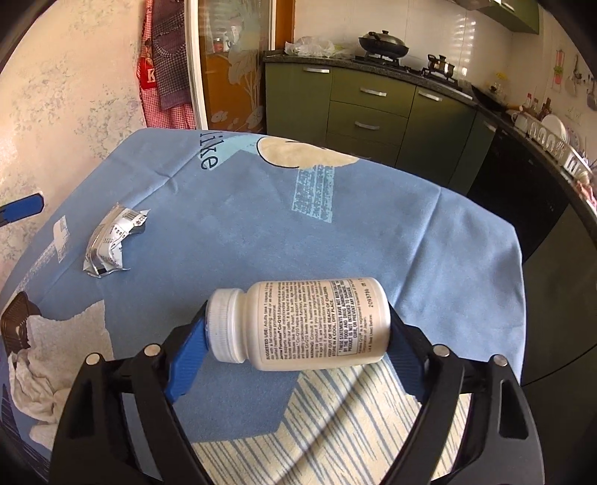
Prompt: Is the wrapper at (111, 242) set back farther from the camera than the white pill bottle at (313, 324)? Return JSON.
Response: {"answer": true}

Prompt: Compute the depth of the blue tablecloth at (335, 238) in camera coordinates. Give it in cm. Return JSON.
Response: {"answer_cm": 18.6}

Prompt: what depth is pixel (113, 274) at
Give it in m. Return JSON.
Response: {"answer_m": 0.154}

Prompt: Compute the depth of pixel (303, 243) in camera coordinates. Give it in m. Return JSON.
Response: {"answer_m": 0.183}

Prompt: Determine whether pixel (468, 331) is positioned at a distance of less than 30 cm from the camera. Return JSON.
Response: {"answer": true}

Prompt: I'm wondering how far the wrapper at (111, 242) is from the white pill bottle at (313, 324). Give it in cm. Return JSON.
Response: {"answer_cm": 17.0}

